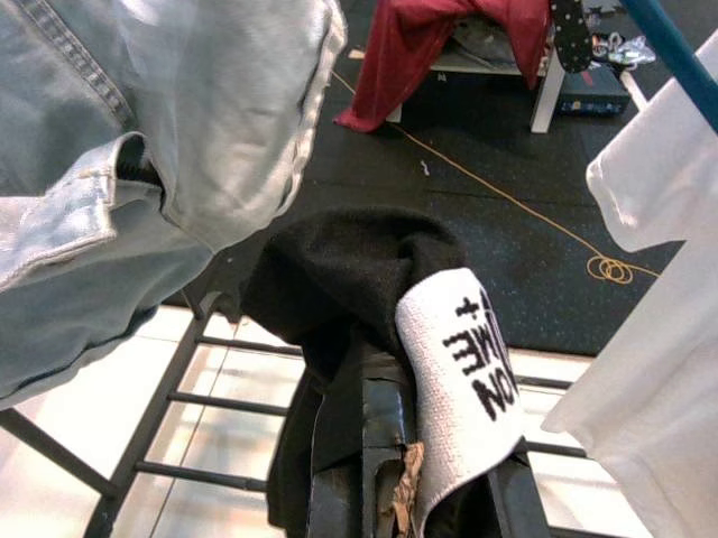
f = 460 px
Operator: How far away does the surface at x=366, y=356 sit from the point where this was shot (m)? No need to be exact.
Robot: 0.07 m or so.
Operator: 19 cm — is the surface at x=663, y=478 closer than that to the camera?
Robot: No
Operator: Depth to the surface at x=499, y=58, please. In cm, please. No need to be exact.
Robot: It's 122 cm away.
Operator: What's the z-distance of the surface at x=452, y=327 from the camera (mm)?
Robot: About 72 mm.
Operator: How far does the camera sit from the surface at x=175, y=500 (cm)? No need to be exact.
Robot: About 74 cm from the camera.
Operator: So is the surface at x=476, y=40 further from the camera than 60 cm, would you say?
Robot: Yes
